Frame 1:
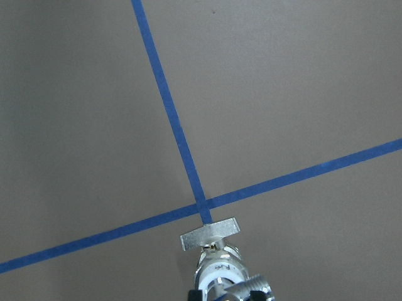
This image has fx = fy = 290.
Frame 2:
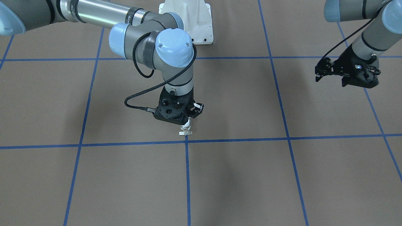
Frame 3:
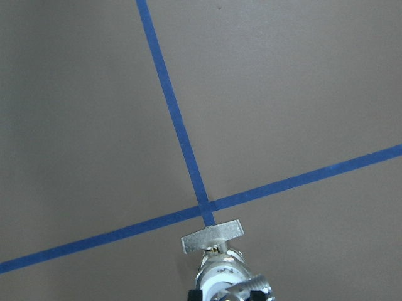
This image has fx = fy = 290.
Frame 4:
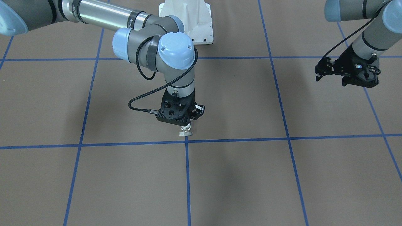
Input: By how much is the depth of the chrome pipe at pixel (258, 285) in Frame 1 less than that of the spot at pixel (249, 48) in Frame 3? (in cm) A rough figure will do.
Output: 13 cm.
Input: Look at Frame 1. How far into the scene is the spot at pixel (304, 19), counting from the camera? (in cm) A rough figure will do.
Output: 29 cm.
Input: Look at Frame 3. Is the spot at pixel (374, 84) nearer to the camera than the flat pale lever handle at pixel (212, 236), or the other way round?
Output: The flat pale lever handle at pixel (212, 236).
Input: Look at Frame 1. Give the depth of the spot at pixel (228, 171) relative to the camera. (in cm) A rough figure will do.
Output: 29 cm.
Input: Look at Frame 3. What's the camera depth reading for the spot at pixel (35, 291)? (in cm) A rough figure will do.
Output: 28 cm.
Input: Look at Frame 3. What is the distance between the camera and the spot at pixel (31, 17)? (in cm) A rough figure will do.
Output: 31 cm.
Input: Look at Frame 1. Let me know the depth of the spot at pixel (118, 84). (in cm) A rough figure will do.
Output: 30 cm.
